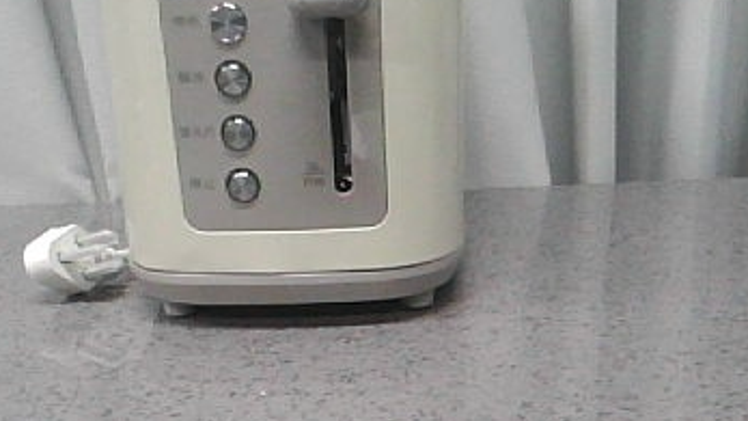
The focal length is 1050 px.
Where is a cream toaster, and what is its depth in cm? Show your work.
Position in the image: (296, 104)
Edge pixels: (115, 106), (458, 106)
Size in pixels = 458 - 115 = 343 px
True size ≈ 13.7 cm
Depth = focal length × true size / size in pixels = 1050 × 13.7 / 343 = 41.9 cm
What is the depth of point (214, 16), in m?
0.398
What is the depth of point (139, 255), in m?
0.448
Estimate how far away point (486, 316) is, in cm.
45.8
